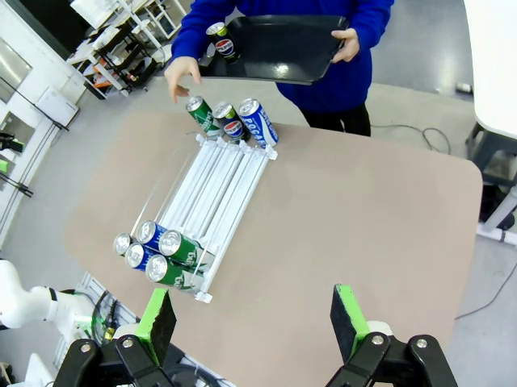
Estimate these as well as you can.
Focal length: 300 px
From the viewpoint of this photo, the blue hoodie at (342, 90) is 85.7 cm away.
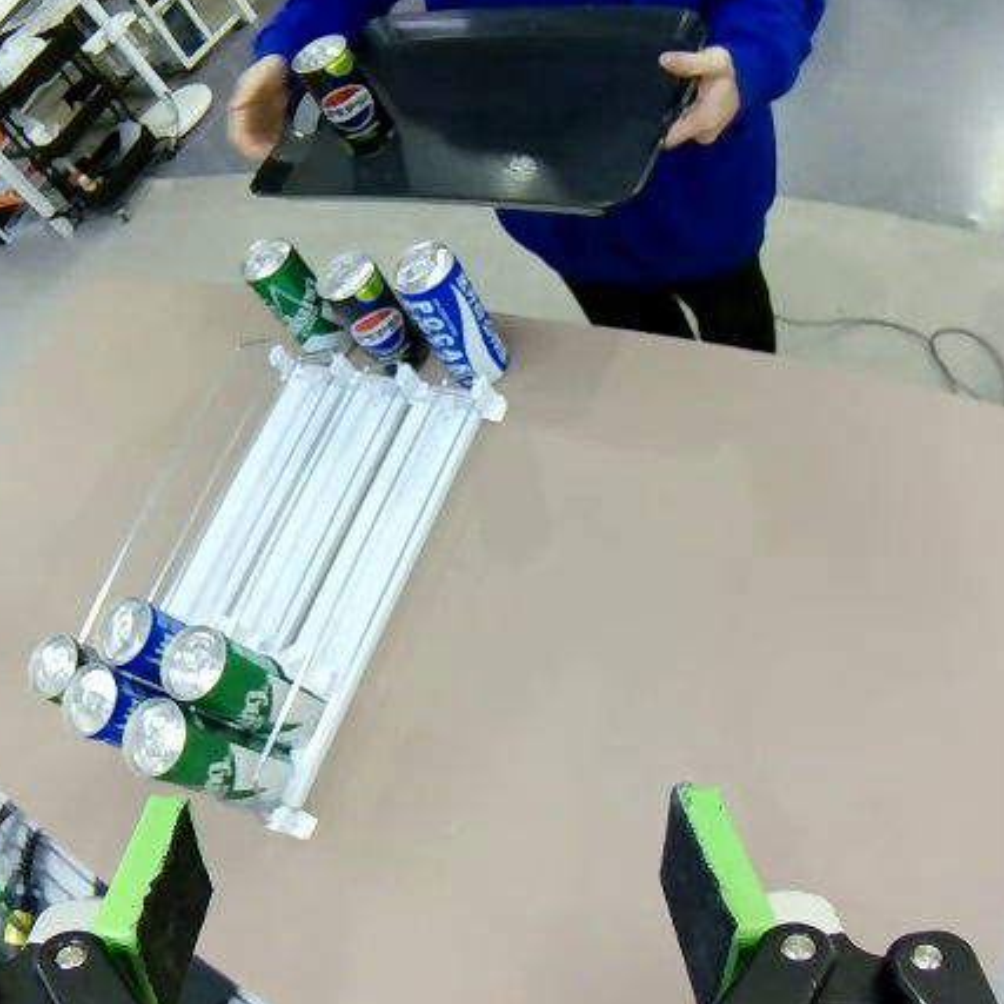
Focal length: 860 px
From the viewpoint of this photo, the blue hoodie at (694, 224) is 86.9 cm away.
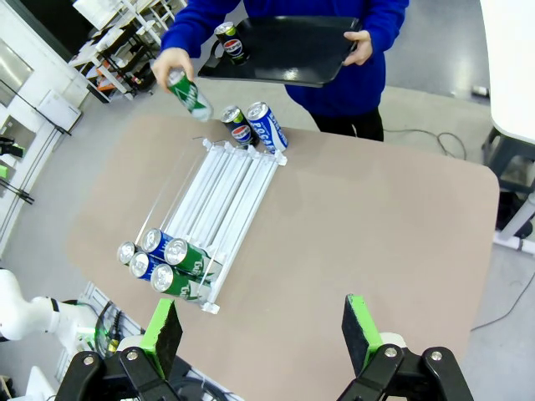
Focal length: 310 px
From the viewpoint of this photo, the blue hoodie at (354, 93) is 85.3 cm away.
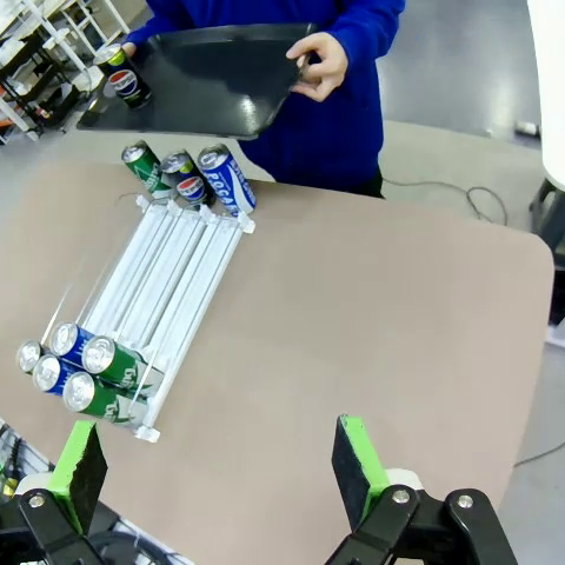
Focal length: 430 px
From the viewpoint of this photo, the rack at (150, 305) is 70.4 cm away.
